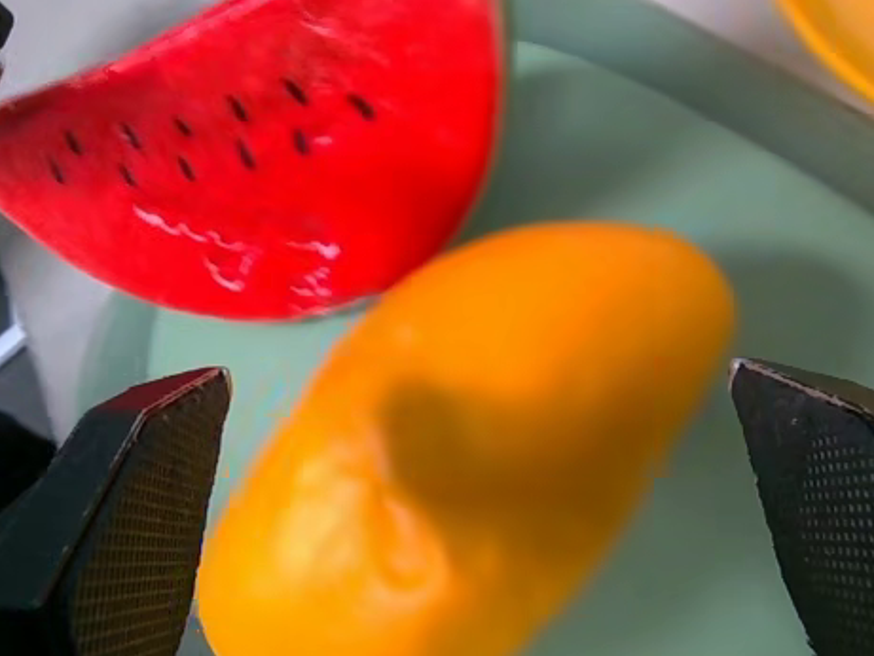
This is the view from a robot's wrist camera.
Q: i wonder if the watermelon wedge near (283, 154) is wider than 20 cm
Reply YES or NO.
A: NO.
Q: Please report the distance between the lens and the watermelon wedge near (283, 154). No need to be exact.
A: 17 cm.
